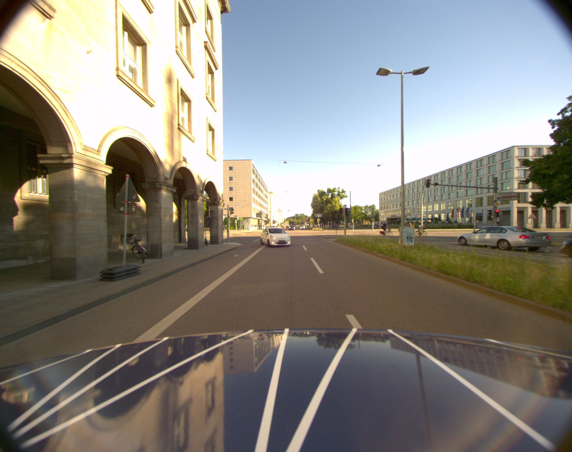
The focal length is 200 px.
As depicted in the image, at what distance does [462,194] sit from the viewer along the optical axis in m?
72.0

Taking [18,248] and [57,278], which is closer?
[57,278]

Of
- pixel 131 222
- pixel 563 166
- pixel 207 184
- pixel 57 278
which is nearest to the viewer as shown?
pixel 57 278

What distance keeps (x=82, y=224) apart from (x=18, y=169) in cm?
409

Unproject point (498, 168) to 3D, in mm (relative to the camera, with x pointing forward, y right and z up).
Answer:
(59404, 62568, 17752)

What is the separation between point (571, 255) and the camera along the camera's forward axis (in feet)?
28.2

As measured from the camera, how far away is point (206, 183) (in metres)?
13.7

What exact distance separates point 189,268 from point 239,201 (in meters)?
59.3

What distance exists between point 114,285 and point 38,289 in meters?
1.75

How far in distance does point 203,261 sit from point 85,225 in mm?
4484

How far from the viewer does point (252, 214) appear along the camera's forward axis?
2568 inches

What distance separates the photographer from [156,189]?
8760 millimetres

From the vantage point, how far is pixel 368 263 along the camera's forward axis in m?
8.19

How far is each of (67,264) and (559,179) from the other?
103 feet

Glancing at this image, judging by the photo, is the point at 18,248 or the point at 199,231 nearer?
the point at 18,248

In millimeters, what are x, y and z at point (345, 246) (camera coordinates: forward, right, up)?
(14179, 4132, -1280)

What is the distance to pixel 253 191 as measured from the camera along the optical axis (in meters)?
65.3

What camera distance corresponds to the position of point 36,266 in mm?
7269

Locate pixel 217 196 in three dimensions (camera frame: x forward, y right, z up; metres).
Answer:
(15.97, -5.51, 2.54)

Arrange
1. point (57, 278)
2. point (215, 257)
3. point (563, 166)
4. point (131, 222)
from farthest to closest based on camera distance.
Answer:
point (563, 166) > point (131, 222) > point (215, 257) > point (57, 278)

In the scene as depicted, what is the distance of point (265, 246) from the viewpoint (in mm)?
16194

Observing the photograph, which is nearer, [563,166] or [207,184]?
[207,184]

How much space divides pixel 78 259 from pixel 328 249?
10.9 metres
